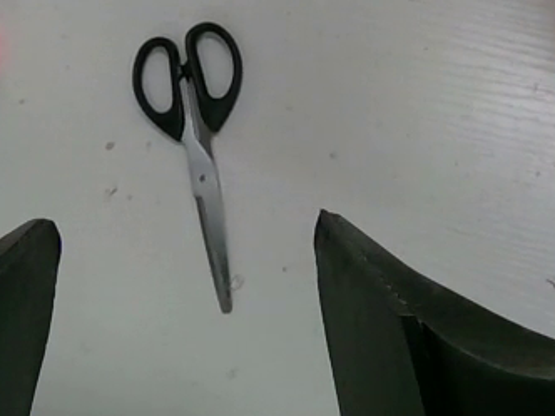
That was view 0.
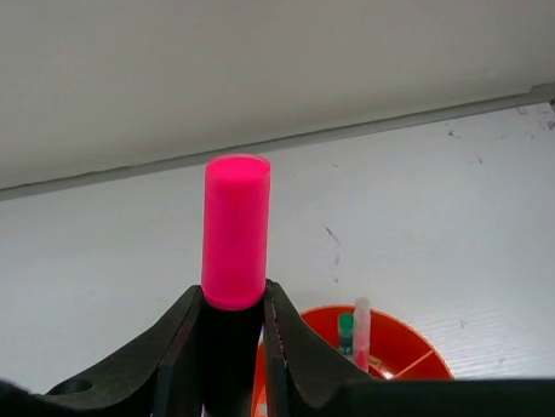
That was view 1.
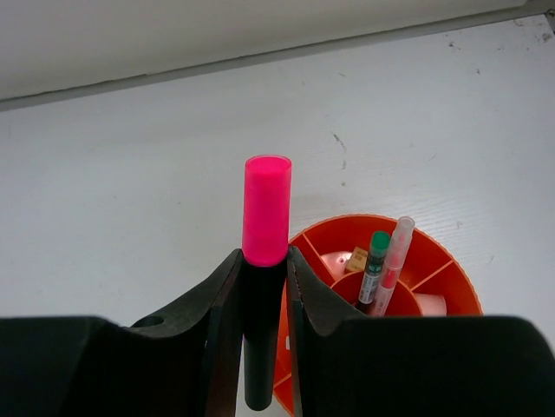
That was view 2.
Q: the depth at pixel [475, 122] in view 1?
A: The picture puts pixel [475, 122] in view 1 at a depth of 543 mm.
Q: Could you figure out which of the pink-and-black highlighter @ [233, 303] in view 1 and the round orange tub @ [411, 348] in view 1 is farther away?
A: Ranking the pink-and-black highlighter @ [233, 303] in view 1 and the round orange tub @ [411, 348] in view 1 by depth, the farther comes out as the round orange tub.
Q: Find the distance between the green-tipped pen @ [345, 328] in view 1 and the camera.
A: In camera coordinates, the green-tipped pen @ [345, 328] in view 1 has a depth of 281 mm.
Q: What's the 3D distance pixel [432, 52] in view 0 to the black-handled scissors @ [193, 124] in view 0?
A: The distance of pixel [432, 52] in view 0 from the black-handled scissors @ [193, 124] in view 0 is about 131 mm.
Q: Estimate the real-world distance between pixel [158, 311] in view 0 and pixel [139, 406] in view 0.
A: The direct distance between pixel [158, 311] in view 0 and pixel [139, 406] in view 0 works out to 51 mm.
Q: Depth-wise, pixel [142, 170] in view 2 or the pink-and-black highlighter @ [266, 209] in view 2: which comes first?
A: Of pixel [142, 170] in view 2 and the pink-and-black highlighter @ [266, 209] in view 2, the lower depth value goes to the pink-and-black highlighter @ [266, 209] in view 2.
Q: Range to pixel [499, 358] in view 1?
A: Relative to the camera, pixel [499, 358] in view 1 sits at a depth of 403 mm.
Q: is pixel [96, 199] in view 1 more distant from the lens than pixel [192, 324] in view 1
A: yep
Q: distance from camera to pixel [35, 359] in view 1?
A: Pixel [35, 359] in view 1 has a depth from the camera of 449 mm.
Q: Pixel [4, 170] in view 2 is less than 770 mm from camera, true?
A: yep
